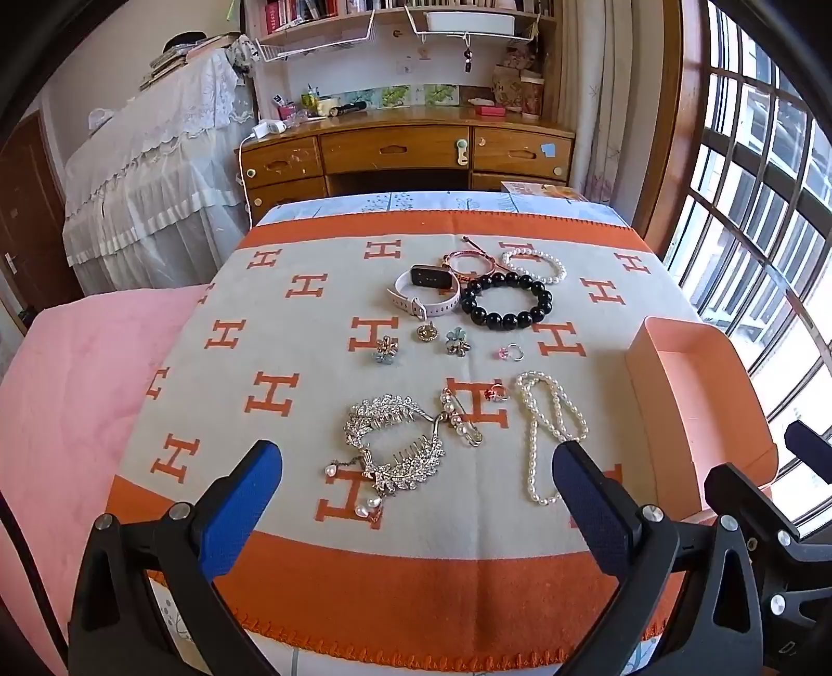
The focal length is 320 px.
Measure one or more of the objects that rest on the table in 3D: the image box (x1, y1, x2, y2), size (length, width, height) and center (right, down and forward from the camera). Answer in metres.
1. flower earring: [446, 327, 471, 357], [0.021, 0.014, 0.016], [0.035, 0.004, 0.272] m

